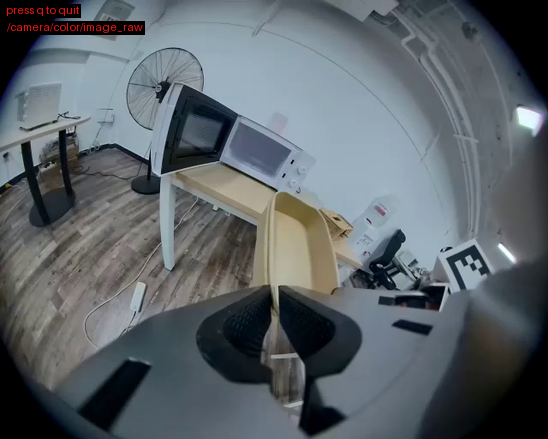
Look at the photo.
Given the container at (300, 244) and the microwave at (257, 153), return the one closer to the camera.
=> The container.
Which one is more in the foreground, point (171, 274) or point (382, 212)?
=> Point (171, 274).
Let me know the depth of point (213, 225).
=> 134.1cm.
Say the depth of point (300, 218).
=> 22.9cm.
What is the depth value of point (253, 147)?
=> 60.8cm.
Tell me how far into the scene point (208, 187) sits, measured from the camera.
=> 41.6cm.
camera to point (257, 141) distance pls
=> 58.8cm.
